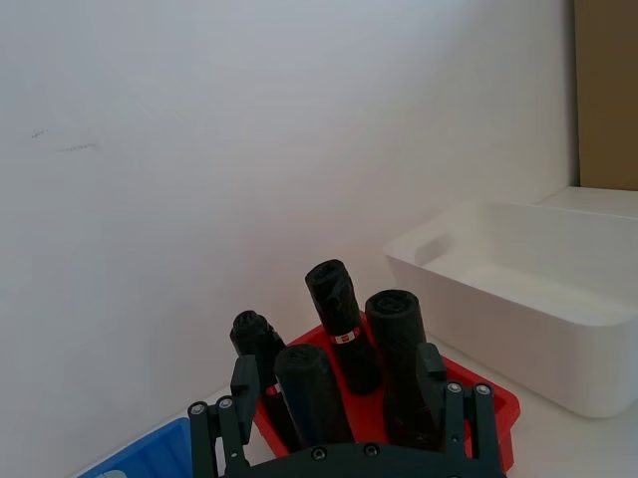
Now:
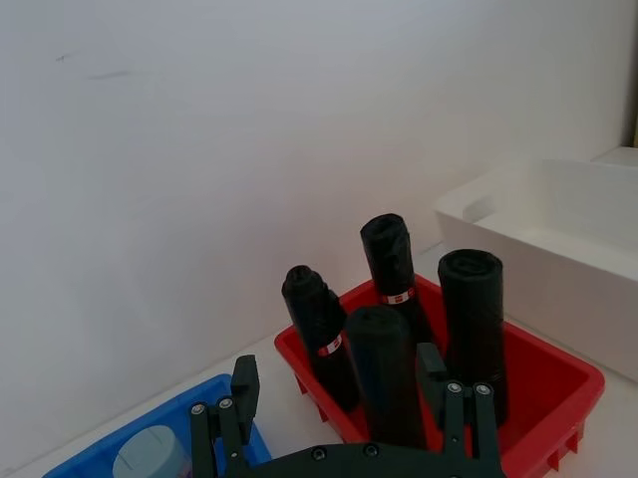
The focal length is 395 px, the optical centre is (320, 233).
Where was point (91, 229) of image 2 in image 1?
[59, 284]
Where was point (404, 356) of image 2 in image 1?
[327, 389]
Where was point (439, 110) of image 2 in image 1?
[387, 161]
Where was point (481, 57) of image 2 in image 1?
[424, 113]
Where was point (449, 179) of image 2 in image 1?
[404, 224]
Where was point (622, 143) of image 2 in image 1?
[570, 183]
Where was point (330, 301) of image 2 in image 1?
[273, 342]
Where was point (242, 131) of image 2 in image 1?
[201, 190]
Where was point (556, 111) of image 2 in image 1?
[502, 156]
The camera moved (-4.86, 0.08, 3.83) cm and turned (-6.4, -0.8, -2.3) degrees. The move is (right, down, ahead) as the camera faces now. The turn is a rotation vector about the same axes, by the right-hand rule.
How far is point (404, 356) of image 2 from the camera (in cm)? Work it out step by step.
Match in image 1: (327, 389)
Lens distortion: small
Without the rotation = (327, 389) rotated by (6.4, 0.8, 2.3) degrees = (327, 340)
Shift in x = 327 − 404 = -77 px
Pixels from centre = 327 − 320 = 7 px
Depth = (focal length × move right − pixels from centre × move ahead) / shift = (395 × (-4.86) − 7 × 3.83) / (-77) = (-1919.7 − 26.81) / (-77) = -1946.51 / (-77) = 25.3 cm
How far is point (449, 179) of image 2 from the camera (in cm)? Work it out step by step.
Match in image 1: (404, 224)
Lens distortion: small
Without the rotation = (404, 224) rotated by (6.4, 0.8, 2.3) degrees = (412, 183)
Shift in x = 412 − 449 = -37 px
Pixels from centre = 412 − 320 = 92 px
Depth = (focal length × move right − pixels from centre × move ahead) / shift = (395 × (-4.86) − 92 × 3.83) / (-37) = (-1919.7 − 352.36) / (-37) = -2272.06 / (-37) = 61.4 cm
